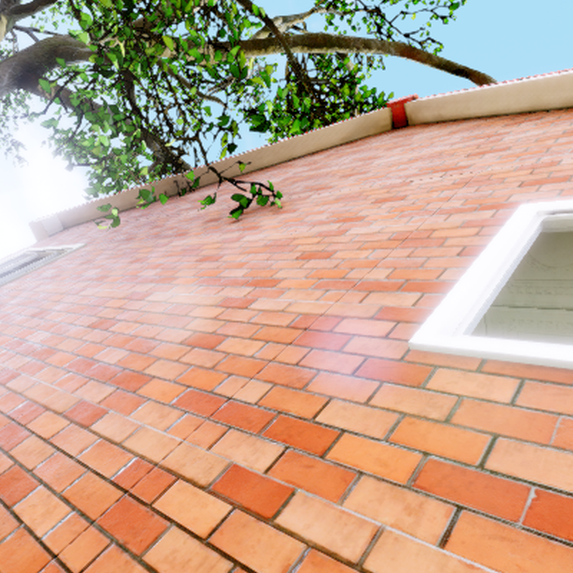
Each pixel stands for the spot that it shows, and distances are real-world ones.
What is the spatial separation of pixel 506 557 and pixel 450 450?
0.31m

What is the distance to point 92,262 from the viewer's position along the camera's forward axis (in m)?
4.72

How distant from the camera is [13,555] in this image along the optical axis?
1.22 meters

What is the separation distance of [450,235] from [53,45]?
8942mm

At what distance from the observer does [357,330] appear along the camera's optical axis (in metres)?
1.89

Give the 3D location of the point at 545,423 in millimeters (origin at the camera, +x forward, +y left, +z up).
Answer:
(1195, -655, -354)

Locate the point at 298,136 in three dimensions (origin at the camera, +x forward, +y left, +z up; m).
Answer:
(7.08, -0.15, 2.19)

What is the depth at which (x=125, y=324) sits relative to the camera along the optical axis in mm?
2732

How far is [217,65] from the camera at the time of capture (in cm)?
1980

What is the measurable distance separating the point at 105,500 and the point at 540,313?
330 cm

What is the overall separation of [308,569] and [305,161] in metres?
6.19

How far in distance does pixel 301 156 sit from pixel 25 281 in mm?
4289

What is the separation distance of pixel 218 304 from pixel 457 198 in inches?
67.1

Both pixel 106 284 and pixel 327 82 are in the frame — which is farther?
pixel 327 82

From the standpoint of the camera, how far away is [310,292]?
7.81 feet

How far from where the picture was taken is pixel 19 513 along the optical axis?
1.38 m

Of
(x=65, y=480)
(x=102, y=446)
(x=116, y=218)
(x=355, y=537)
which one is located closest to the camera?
(x=355, y=537)

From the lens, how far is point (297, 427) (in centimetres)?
142

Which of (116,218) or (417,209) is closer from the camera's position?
(417,209)

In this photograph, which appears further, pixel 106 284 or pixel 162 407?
pixel 106 284

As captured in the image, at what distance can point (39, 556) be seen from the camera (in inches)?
46.8

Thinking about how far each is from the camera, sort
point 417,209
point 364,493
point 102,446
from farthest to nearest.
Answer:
point 417,209
point 102,446
point 364,493

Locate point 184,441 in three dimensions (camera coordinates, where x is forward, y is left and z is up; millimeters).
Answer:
(1507, 353, -535)
